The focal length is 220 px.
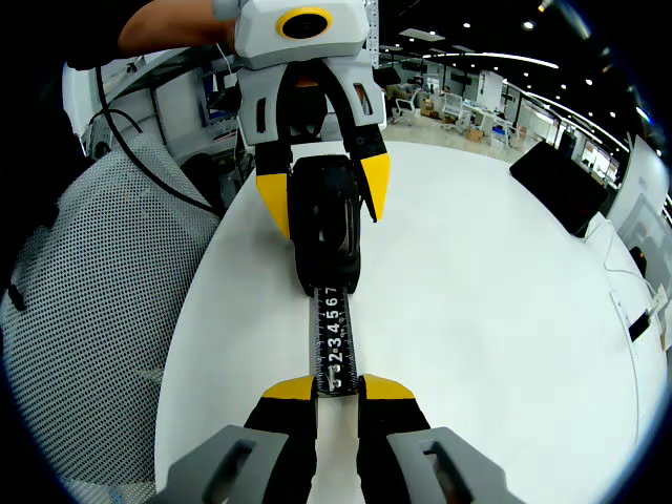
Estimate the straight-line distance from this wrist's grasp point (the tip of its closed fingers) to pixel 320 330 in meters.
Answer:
0.028

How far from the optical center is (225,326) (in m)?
0.153

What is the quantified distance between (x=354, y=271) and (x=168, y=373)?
0.549 feet

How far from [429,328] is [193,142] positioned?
159.4 cm

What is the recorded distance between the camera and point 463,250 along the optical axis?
20.0cm

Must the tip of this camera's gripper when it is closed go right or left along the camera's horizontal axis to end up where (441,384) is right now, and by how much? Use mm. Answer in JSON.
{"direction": "right", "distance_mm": 64}

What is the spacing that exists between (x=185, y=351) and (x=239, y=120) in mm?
176

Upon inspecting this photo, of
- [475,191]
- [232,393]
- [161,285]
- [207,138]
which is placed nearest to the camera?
[232,393]

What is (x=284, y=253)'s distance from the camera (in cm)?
20.2

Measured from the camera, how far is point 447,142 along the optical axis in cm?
254.0

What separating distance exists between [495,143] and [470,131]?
57.0cm

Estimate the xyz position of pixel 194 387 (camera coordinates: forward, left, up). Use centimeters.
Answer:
(11.7, 10.3, -8.7)

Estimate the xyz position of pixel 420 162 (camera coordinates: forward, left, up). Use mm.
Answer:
(346, -146, 185)

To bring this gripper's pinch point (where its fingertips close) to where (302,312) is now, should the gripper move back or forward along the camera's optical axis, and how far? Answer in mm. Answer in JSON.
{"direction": "forward", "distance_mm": 36}

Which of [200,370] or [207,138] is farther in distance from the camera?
[207,138]

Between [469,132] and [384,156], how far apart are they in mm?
4010

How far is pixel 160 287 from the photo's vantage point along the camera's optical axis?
17.1 cm

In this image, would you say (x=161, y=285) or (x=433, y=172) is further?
(x=433, y=172)

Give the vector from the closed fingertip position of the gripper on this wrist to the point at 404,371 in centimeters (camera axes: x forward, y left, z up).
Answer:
(0.4, -3.9, -0.7)

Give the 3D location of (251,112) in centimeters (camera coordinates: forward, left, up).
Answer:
(11.6, 5.9, 10.4)

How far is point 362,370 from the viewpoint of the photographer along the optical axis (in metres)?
0.132

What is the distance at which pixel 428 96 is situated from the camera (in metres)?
3.026

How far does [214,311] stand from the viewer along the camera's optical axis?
0.161m

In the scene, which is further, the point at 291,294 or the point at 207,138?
the point at 207,138

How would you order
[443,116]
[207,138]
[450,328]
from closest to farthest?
1. [450,328]
2. [207,138]
3. [443,116]

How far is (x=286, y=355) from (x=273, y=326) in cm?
2.5

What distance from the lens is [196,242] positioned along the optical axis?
0.229 m
